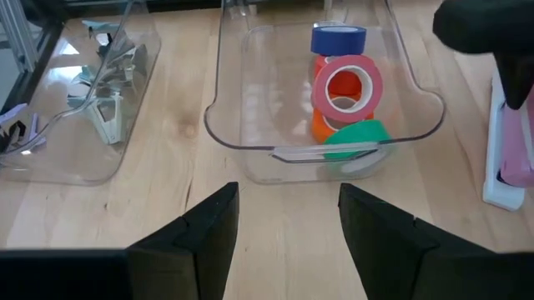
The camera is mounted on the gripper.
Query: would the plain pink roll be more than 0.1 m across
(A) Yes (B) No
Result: B
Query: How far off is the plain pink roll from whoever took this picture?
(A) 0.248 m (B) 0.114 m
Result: A
